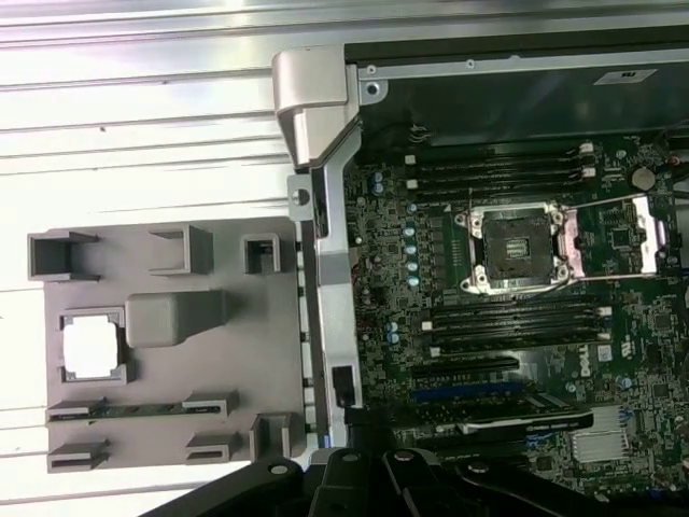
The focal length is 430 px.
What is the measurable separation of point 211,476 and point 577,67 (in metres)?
0.395

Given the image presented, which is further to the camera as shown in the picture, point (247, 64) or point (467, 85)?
point (247, 64)

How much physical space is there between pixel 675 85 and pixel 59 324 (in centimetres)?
48.5

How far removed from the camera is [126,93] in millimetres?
379

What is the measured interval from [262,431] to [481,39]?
31.6 cm

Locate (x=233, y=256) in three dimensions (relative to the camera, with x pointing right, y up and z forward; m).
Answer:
(-0.095, 0.007, 0.370)

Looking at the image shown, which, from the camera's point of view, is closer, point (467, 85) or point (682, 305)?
point (467, 85)

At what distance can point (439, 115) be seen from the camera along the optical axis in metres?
0.293

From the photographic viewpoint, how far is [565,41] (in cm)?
21.4

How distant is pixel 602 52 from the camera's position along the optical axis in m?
0.215

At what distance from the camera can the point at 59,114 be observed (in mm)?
377

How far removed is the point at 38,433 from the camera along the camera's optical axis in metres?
0.367

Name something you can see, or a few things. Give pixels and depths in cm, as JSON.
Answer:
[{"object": "cpu", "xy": [89, 349], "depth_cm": 34.9}]

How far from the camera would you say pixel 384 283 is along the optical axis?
359 millimetres

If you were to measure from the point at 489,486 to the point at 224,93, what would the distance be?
1.225 ft

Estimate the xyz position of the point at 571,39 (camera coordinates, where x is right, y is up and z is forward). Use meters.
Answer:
(0.116, 0.114, 0.214)

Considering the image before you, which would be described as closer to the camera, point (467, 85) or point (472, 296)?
point (467, 85)

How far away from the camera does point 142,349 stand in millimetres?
364
